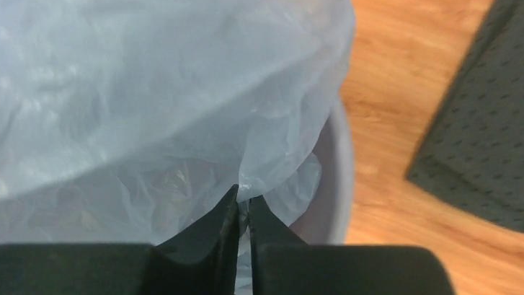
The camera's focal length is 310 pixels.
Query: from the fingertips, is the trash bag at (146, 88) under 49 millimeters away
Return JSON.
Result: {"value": false}
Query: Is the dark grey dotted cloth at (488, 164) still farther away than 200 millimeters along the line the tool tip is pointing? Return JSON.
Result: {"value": false}
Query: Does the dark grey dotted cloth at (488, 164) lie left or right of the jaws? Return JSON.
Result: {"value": "right"}
